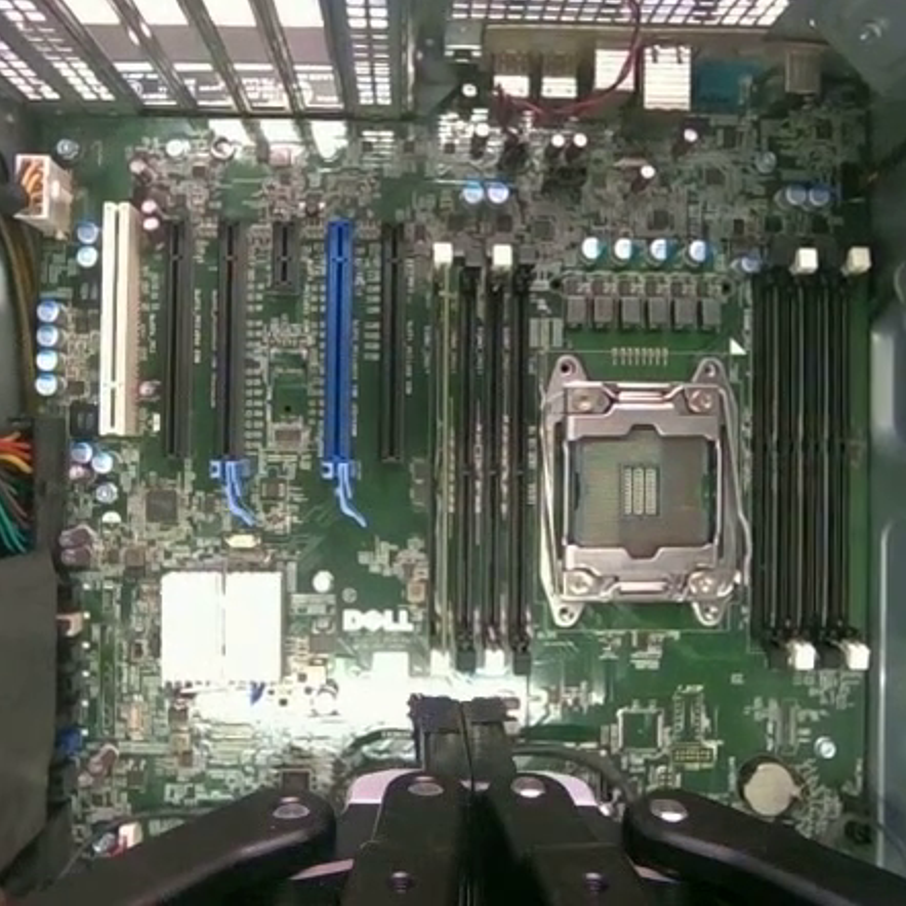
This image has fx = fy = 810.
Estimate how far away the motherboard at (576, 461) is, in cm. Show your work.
Actual size ≈ 30.5 cm
Edge pixels: (72, 461), (863, 461)
Size in the image = 863 - 72 = 791 px
Distance = focal length · actual size / size in the image = 810 · 30.5 / 791 = 31.2 cm
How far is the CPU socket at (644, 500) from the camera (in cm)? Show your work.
Actual size ≈ 8.3 cm
Edge pixels: (644, 384), (644, 603)
Size in the image = 603 - 384 = 219 px
Distance = focal length · actual size / size in the image = 810 · 8.3 / 219 = 30.7 cm
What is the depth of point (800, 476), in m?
0.312
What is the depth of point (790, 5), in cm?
26.4
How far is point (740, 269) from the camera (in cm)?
31.0
